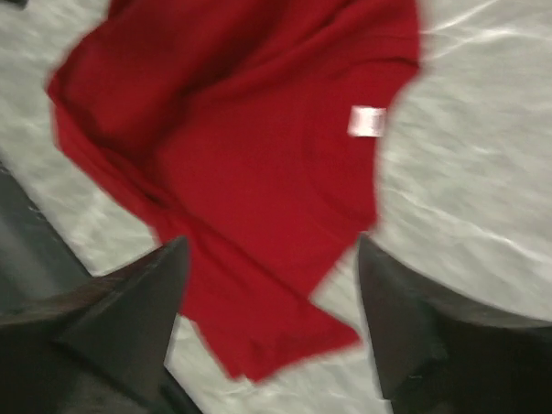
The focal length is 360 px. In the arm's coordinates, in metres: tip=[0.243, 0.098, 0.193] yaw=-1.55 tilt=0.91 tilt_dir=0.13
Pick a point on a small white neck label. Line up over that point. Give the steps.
Small white neck label: pixel (366, 119)
Going straight down, the gripper lands at: (308, 225)
Error right in the picture ≈ 0.053 m
Error up in the picture ≈ 0.096 m
Picture right, in the arm's axes = (cos(yaw), sin(yaw)) = (cos(-1.55), sin(-1.55)) = (0.021, -1.000)
Picture up, in the arm's axes = (-sin(yaw), cos(yaw)) = (1.000, 0.021)
Move = error right × picture right + error up × picture up = 0.053 × (0.021, -1.000) + 0.096 × (1.000, 0.021) = (0.097, -0.051) m
New position = tip + move = (0.243, 0.098) + (0.097, -0.051) = (0.340, 0.047) m
Distance to move = √(0.097² + (-0.051)²) = 0.110 m
Lined up to begin with (within 0.02 m)? 0.110 ≥ 0.02, so no
